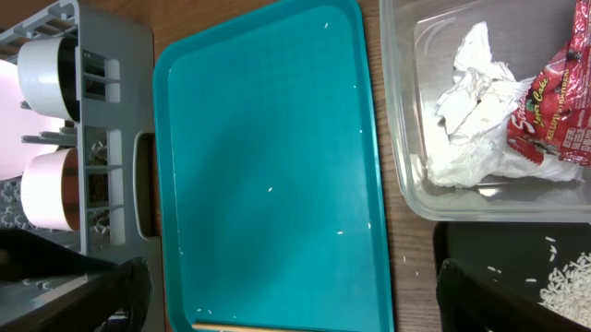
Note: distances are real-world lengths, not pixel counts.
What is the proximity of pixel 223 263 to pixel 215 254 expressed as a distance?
0.60 inches

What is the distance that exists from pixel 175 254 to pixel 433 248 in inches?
13.05

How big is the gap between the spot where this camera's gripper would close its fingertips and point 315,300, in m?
0.259

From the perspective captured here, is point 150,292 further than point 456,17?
No

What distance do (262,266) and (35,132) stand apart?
17.23 inches

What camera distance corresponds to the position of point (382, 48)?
0.202m

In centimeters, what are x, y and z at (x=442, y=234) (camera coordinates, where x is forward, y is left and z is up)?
(27.4, -13.8, -6.4)

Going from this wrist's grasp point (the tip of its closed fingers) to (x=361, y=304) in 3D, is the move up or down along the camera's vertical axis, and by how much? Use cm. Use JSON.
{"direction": "down", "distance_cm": 10.8}

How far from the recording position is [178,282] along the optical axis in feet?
1.370

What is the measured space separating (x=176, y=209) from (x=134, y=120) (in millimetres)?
139

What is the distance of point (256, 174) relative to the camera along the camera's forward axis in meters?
0.364

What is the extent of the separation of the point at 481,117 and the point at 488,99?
1.5 cm

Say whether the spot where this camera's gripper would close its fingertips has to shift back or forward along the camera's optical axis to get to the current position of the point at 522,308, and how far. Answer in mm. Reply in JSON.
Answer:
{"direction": "back", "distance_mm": 32}

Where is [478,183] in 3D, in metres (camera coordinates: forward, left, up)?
(0.258, -0.161, -0.017)

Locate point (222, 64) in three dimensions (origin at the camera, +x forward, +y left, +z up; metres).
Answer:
(0.391, 0.093, 0.132)

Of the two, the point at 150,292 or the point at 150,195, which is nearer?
the point at 150,292

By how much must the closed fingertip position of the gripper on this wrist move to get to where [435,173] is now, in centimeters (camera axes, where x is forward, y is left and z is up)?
(16.4, -12.4, 2.7)

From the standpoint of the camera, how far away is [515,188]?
0.813 feet

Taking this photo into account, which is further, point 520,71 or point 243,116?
point 243,116

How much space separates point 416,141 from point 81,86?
39.0cm

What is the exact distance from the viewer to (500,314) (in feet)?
0.220

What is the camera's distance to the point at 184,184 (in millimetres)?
418

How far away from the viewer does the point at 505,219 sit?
0.241m

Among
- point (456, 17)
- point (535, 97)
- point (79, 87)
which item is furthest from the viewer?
point (79, 87)

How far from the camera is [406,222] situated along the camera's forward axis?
0.949 ft

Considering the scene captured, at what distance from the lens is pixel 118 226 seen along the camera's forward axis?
39.4 centimetres

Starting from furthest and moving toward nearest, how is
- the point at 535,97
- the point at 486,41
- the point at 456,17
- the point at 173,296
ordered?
the point at 173,296 > the point at 456,17 > the point at 486,41 > the point at 535,97
